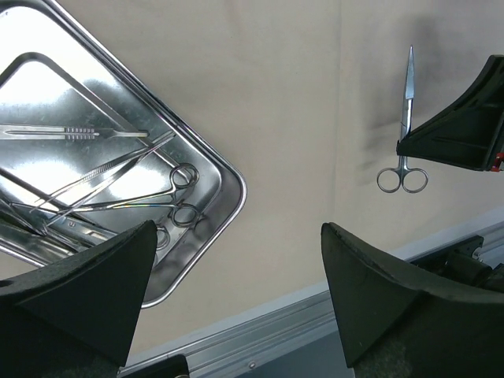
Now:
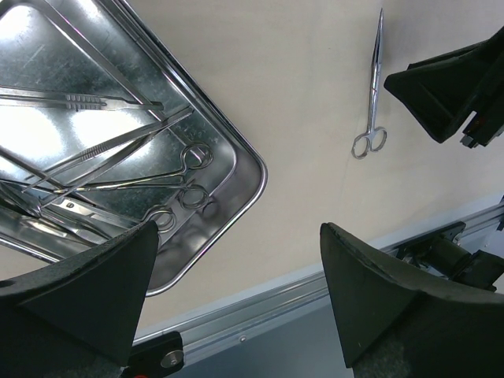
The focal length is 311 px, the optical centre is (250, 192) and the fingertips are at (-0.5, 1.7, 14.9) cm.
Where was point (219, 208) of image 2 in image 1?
[210, 225]
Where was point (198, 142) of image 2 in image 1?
[183, 164]
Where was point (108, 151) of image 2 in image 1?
[103, 174]
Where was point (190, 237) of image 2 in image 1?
[184, 253]
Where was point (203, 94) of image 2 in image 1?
[179, 120]
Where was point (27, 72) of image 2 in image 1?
[34, 112]
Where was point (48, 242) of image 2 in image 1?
[54, 257]
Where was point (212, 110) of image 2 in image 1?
[190, 134]
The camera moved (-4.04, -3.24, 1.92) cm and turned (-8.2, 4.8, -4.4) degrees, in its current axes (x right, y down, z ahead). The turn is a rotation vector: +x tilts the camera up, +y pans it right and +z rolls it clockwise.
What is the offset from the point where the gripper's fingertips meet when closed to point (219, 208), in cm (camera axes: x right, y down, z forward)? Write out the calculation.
In image 1: (210, 225)
Lens distortion: small
Corrected for the turn = (210, 225) rotated by (8.2, -4.8, 4.4) degrees = (183, 176)
Shift in x = 183 − 219 = -36 px
Pixels from centre = 183 − 250 = -67 px
Depth = (focal length × move right − pixels from centre × move ahead) ÷ shift = (311 × (-4.04) − (-67) × 1.92) ÷ (-36) = (-1256.44 − (-128.64)) ÷ (-36) = -1127.8 ÷ (-36) = 31.3 cm
Right of the camera = (x − centre x) × depth ÷ focal length = (219 − 250) × 31.3 ÷ 311 = -3.1 cm
Down from the camera = (y − centre y) × depth ÷ focal length = (208 − 192) × 31.3 ÷ 311 = 1.6 cm
Offset = (right, down, depth) − fingertips = (-3.1, 1.6, 31.3) − (-0.5, 1.7, 14.9) = (-2.6, -0.1, 16.4) cm
If I closed now, would that point be between the fingertips? no
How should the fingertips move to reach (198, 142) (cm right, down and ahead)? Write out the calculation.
In image 1: (183, 164)
Lens distortion: small
Corrected for the turn = (183, 164) rotated by (8.2, -4.8, 4.4) degrees = (157, 111)
Shift in x = 157 − 198 = -41 px
Pixels from centre = 157 − 250 = -93 px
Depth = (focal length × move right − pixels from centre × move ahead) ÷ shift = (311 × (-4.04) − (-93) × 1.92) ÷ (-41) = (-1256.44 − (-178.56)) ÷ (-41) = -1077.88 ÷ (-41) = 26.3 cm
Right of the camera = (x − centre x) × depth ÷ focal length = (198 − 250) × 26.3 ÷ 311 = -4.4 cm
Down from the camera = (y − centre y) × depth ÷ focal length = (142 − 192) × 26.3 ÷ 311 = -4.2 cm
Offset = (right, down, depth) − fingertips = (-4.4, -4.2, 26.3) − (-0.5, 1.7, 14.9) = (-3.9, -5.9, 11.4) cm
If I closed now, would that point be between the fingertips? no
